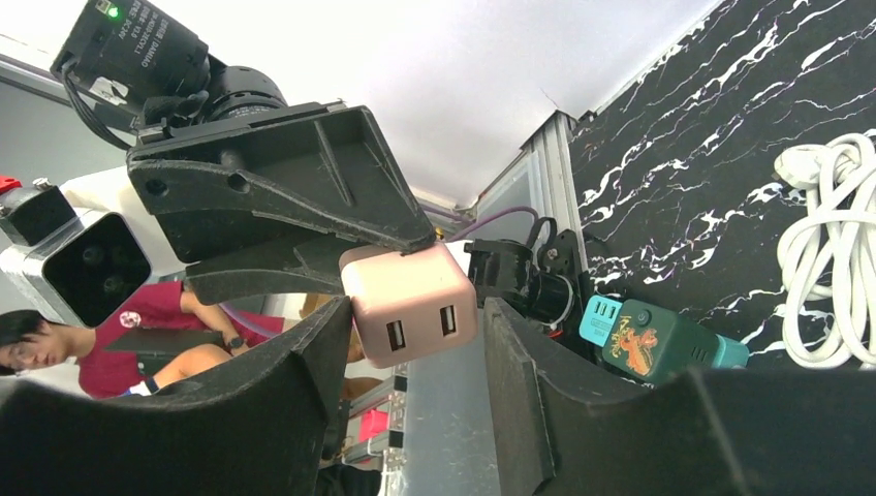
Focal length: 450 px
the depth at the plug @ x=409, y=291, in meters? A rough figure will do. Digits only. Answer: 0.15
